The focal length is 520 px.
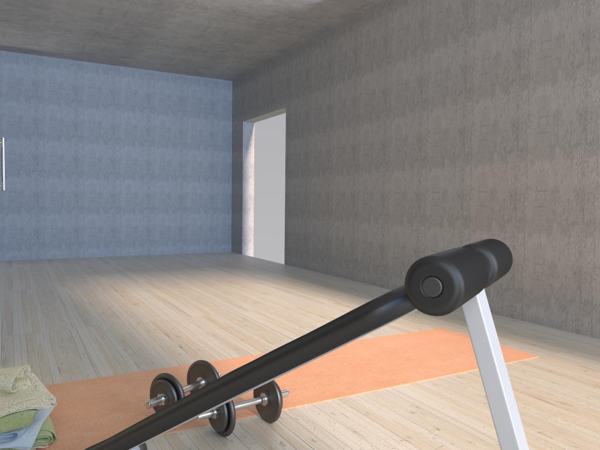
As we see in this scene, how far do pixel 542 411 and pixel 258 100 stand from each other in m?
6.21

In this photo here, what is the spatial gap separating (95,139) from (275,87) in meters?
2.70

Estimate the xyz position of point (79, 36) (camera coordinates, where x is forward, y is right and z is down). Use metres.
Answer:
(6.17, -2.61, -2.25)

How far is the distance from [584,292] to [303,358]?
301cm

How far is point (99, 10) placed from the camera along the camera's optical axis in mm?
5331

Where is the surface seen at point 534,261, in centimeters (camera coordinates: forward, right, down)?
(358, 162, 25)

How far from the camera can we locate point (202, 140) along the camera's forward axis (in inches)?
322

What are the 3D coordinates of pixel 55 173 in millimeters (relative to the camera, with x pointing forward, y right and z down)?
(7191, -3386, -710)

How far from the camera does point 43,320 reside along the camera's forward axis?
139 inches

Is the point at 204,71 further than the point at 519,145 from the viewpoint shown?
Yes

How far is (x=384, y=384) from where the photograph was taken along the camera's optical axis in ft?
7.70

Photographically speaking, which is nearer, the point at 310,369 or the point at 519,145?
the point at 310,369

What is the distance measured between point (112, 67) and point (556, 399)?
7.18m

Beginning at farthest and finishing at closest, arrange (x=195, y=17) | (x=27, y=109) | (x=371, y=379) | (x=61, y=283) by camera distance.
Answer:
(x=27, y=109) > (x=195, y=17) > (x=61, y=283) > (x=371, y=379)

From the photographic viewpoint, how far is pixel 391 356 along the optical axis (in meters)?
2.77

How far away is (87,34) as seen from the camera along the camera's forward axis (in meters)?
6.11

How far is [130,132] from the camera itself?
7.65 meters

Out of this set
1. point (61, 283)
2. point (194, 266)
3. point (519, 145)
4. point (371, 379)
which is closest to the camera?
point (371, 379)

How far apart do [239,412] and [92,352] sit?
1178mm

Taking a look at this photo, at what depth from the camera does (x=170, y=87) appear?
7.91m

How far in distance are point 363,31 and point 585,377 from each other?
394cm

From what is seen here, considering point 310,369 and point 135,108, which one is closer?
point 310,369

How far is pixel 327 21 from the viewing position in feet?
18.4
